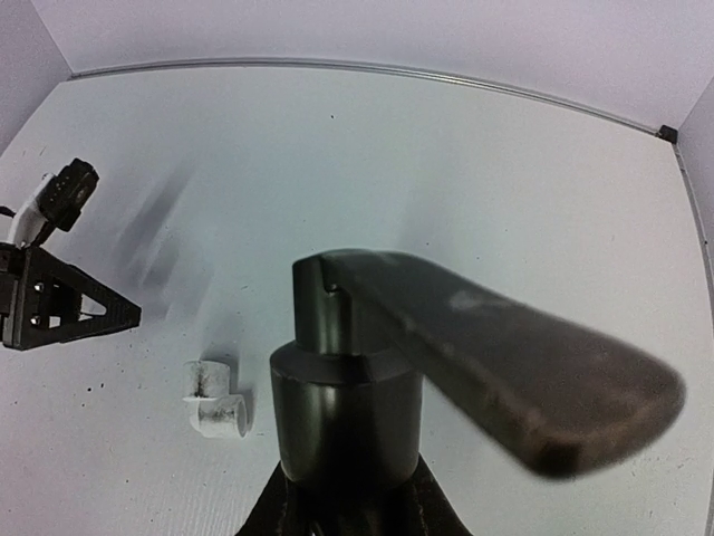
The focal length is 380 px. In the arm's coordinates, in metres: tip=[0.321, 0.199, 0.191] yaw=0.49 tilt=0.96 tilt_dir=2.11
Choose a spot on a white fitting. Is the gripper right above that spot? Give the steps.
White fitting: at (216, 412)
Where the gripper would land: (357, 460)
Gap right in the image ≈ -0.115 m
Gap up in the image ≈ 0.032 m
Image right, in the arm's axes = (cos(yaw), sin(yaw)) = (cos(0.49), sin(0.49)) = (0.882, 0.471)
Image up, in the arm's axes = (-sin(yaw), cos(yaw)) = (-0.471, 0.882)
Move = gap right × image right + gap up × image up = -0.115 × (0.882, 0.471) + 0.032 × (-0.471, 0.882) = (-0.117, -0.026) m
Target = tip + move = (0.321, 0.199) + (-0.117, -0.026) = (0.204, 0.173) m
Distance to move = √((-0.117)² + (-0.026)²) = 0.120 m
Lined up (within 0.02 m)? 0.120 ≥ 0.02, so no
